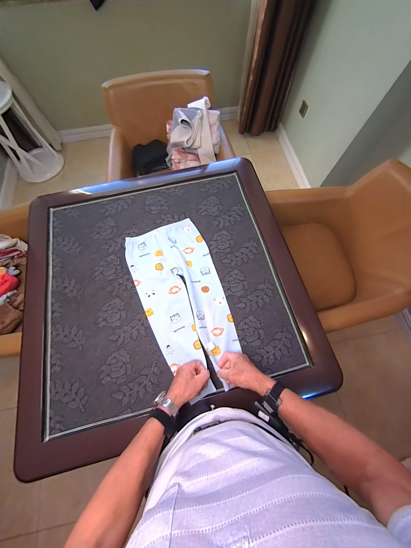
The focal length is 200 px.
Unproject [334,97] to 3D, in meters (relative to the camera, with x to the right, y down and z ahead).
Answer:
(0.859, -1.173, 1.303)

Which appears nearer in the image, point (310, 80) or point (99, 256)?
point (99, 256)

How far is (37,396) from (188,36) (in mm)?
2466

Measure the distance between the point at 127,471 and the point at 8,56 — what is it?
2454 mm

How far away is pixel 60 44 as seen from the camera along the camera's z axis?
145.0 centimetres

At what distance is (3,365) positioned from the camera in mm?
1359

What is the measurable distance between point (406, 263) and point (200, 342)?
832mm

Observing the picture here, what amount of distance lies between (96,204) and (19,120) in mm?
1595

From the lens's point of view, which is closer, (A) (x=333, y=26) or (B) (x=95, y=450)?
(B) (x=95, y=450)

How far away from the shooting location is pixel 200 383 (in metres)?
0.50

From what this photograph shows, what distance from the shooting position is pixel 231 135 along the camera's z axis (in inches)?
80.91

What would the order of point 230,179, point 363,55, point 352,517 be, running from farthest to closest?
point 363,55, point 230,179, point 352,517

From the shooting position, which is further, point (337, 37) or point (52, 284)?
point (337, 37)

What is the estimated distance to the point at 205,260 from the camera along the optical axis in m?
0.72

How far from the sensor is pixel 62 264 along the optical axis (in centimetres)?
71.3

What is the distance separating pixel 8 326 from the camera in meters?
0.87

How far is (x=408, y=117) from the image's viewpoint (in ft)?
3.80

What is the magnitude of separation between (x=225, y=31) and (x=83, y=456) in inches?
102.66

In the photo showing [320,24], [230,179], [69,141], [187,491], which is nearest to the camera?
[187,491]

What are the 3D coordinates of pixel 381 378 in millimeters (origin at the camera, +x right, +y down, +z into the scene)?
(1075, 642, 1199)

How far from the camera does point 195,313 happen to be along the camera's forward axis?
0.64 m

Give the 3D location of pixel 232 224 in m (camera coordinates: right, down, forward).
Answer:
(0.108, -0.194, 0.767)

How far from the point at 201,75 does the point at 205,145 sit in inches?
13.67
